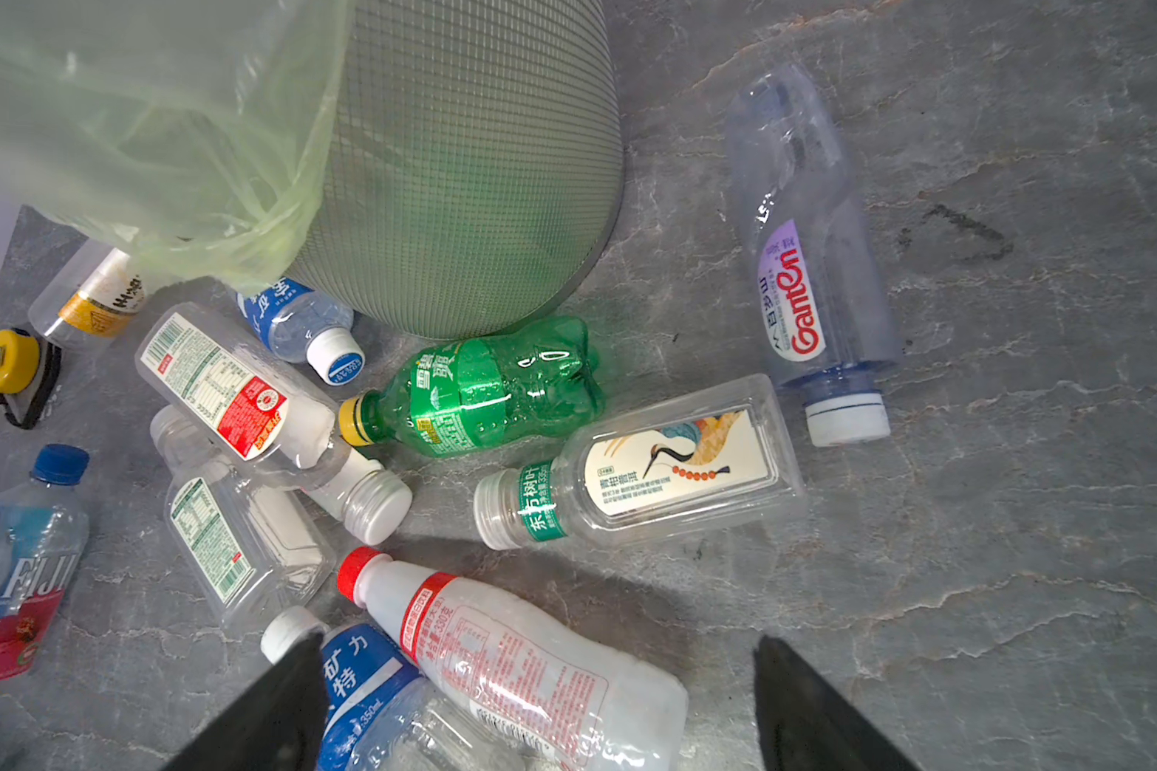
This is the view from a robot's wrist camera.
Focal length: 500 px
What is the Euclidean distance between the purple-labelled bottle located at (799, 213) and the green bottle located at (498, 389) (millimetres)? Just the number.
168
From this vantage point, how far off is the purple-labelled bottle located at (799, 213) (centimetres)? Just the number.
23.9
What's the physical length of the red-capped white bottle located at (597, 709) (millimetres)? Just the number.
201
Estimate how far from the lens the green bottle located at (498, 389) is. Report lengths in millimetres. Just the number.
263
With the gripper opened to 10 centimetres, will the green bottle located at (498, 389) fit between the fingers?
Yep
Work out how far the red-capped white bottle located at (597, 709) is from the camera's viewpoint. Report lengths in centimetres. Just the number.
21.3
